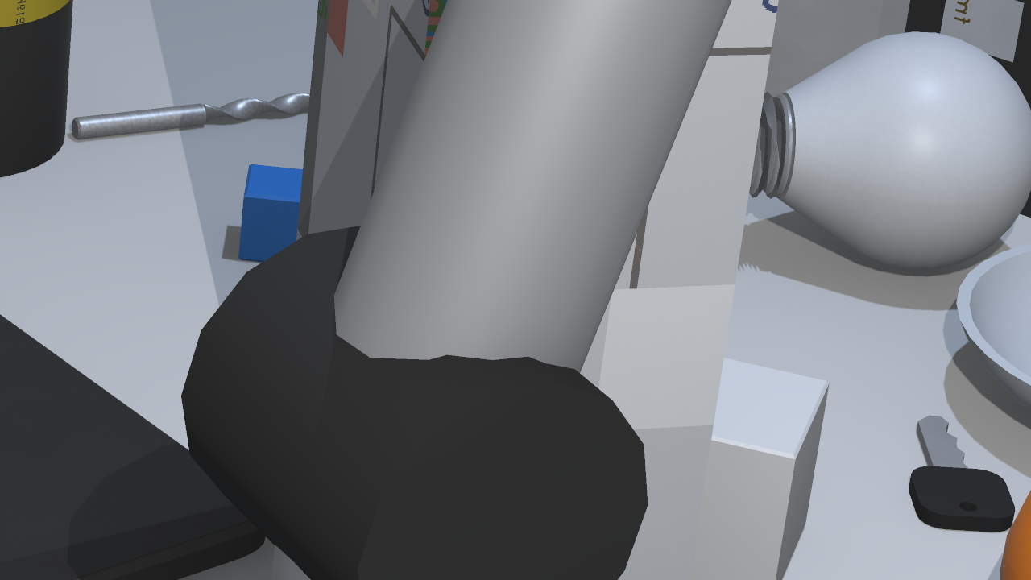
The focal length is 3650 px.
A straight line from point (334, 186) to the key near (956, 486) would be 176 mm long.
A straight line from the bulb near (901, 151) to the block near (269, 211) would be 150 mm long.
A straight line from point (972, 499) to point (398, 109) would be 199 mm long.
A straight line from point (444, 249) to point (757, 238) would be 342 mm long.
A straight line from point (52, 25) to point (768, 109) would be 174 mm long.
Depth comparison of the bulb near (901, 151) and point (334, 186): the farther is the bulb near (901, 151).
